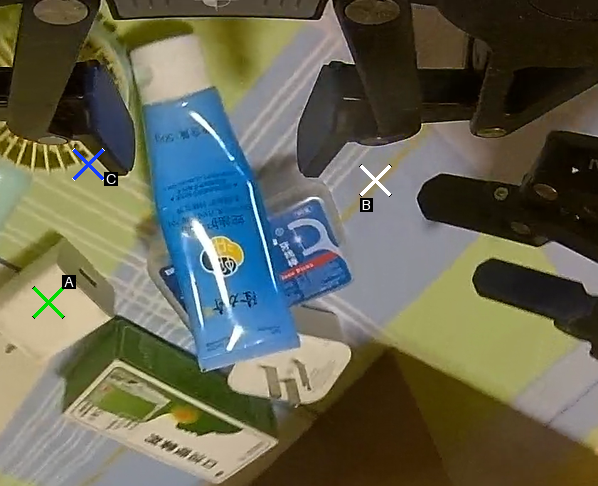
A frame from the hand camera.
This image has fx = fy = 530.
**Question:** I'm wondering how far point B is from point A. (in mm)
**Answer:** ~164mm.

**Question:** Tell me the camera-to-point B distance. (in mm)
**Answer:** ~251mm.

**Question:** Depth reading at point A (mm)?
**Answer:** ~223mm.

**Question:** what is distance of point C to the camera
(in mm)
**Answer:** ~219mm.

